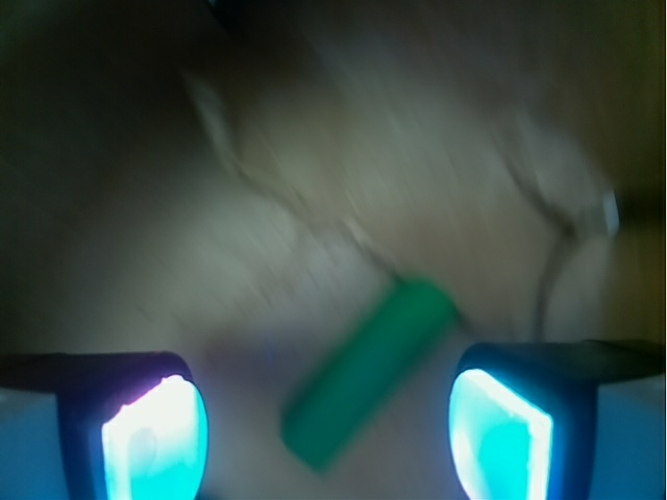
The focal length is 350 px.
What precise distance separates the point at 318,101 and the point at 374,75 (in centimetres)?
2.5

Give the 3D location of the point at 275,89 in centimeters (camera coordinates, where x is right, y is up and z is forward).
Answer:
(-1.7, 6.7, 13.8)

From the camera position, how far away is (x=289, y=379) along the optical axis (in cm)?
12.0

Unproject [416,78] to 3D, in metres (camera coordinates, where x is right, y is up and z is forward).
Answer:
(0.040, 0.071, 0.135)

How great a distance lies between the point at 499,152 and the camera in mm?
132

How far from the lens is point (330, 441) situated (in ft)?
0.351

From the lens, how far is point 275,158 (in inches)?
5.29

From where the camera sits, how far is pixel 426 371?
119 mm

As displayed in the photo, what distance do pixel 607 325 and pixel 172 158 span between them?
178 mm

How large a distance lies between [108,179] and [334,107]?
0.311 feet

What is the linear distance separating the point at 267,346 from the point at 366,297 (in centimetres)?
4.0

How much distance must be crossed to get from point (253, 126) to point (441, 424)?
131mm

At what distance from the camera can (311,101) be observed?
5.40 inches

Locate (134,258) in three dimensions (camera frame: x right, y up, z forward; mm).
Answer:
(-69, -2, 129)

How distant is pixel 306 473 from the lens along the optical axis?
11.4 centimetres

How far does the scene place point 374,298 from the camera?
125 millimetres

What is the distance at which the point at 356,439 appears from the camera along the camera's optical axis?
0.115 meters

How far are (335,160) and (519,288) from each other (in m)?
0.084
